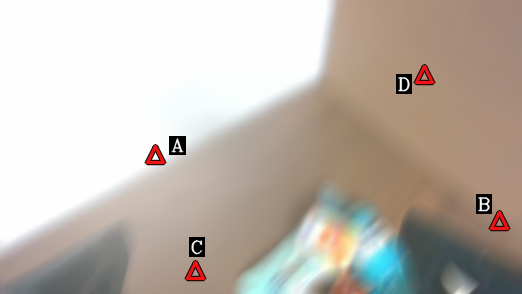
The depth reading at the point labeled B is forty centimetres.
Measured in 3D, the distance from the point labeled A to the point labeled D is forty-three centimetres.
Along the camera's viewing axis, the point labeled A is forty-two centimetres out.
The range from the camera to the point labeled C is thirty-eight centimetres.
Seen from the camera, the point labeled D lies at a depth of thirty-eight centimetres.
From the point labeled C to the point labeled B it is forty-six centimetres.
